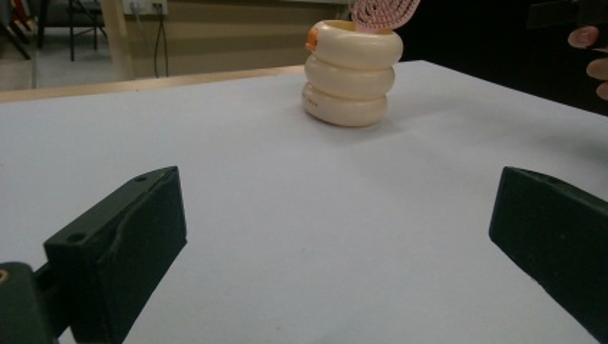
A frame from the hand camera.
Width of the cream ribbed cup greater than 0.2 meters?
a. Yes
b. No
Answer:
b. No
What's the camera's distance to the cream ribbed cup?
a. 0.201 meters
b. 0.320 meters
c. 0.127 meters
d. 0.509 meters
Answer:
b. 0.320 meters
